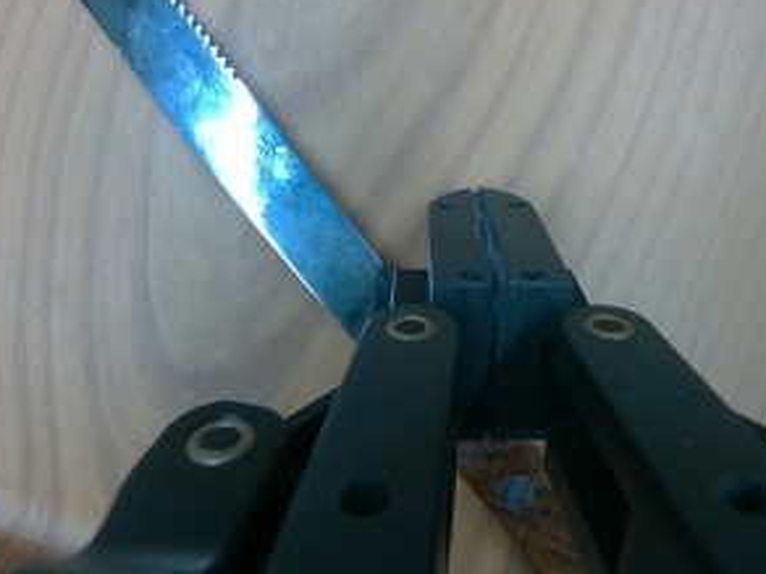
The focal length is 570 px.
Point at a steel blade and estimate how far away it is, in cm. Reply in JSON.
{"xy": [166, 48], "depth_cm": 10.9}
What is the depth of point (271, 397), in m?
0.113
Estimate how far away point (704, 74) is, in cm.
10.9
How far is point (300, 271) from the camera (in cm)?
11.1
